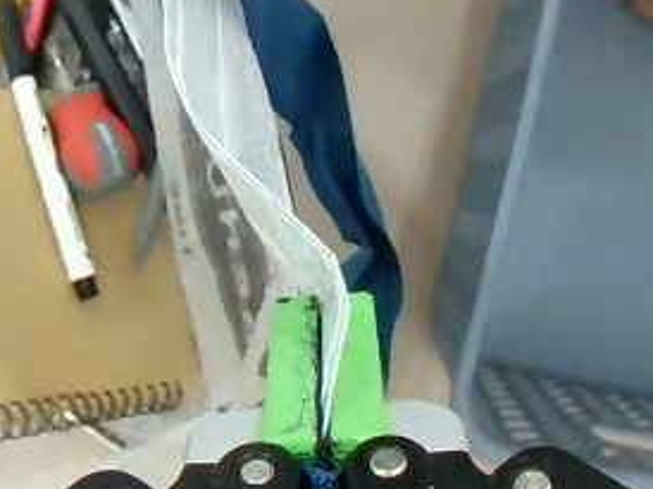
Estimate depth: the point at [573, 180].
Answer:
The distance between the lens and the point at [573, 180] is 41.4 centimeters.
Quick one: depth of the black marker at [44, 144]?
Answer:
The black marker at [44, 144] sits 33.3 centimeters from the camera.
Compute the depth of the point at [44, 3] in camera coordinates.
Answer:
Seen from the camera, the point at [44, 3] lies at a depth of 34.7 centimeters.
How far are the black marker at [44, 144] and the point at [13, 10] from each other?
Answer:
The straight-line distance between the black marker at [44, 144] and the point at [13, 10] is 6.1 centimeters.
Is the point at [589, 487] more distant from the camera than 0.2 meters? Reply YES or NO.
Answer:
NO
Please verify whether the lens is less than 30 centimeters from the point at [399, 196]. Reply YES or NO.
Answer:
NO
